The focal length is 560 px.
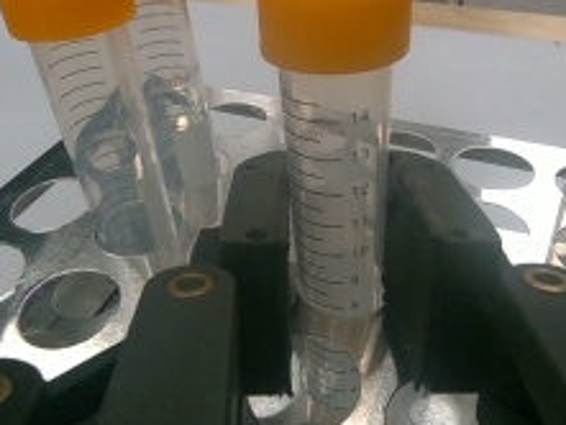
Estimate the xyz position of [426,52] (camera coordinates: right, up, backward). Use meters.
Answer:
(0.091, 0.101, -0.348)

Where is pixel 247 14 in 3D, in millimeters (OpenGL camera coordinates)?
(-26, 145, -405)

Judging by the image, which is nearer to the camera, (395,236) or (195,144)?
(395,236)

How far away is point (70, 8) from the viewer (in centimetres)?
8.4

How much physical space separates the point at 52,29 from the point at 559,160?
0.115m

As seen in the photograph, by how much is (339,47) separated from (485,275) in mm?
37

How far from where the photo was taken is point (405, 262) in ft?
0.283

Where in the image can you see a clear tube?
(334,154)

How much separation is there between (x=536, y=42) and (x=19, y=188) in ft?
1.094

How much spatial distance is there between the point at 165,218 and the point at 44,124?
21.6cm

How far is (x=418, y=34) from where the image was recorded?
36.8 cm

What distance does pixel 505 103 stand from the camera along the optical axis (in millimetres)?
297

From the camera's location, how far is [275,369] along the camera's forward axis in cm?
8.3

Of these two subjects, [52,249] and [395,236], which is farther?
[52,249]

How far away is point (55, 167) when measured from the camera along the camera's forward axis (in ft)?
0.463

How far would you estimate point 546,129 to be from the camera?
277mm

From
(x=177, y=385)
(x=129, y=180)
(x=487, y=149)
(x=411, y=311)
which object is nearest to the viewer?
(x=177, y=385)

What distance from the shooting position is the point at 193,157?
5.00 inches
